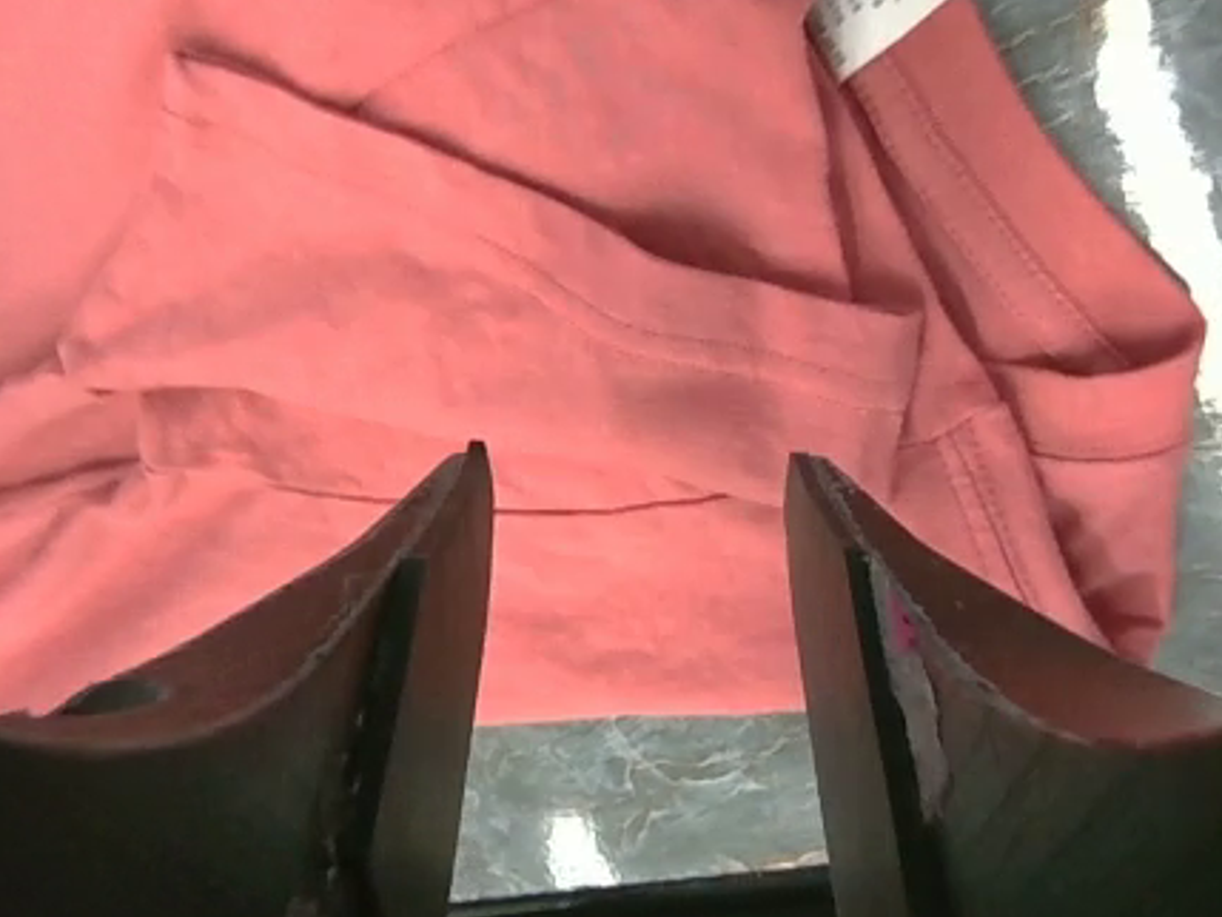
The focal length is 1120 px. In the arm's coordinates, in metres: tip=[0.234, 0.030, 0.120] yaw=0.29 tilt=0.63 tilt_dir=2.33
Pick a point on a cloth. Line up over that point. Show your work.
Cloth: pixel (363, 115)
Spot straight below the gripper: (781, 289)
Offset right in the picture: about -0.104 m
Offset up in the picture: about 0.031 m
Picture right, in the arm's axes = (cos(yaw), sin(yaw)) = (cos(0.29), sin(0.29)) = (0.958, 0.286)
Picture up, in the arm's axes = (-sin(yaw), cos(yaw)) = (-0.286, 0.958)
Move = offset right * picture right + offset up * picture up = -0.104 * (0.958, 0.286) + 0.031 * (-0.286, 0.958) = (-0.108, 0.000) m
New position = tip + move = (0.234, 0.030) + (-0.108, 0.000) = (0.126, 0.030) m
Length of the move = sqrt((-0.108)^2 + 0.000^2) = 0.108 m
Lined up already (within 0.02 m)? 0.108 >= 0.02, so no
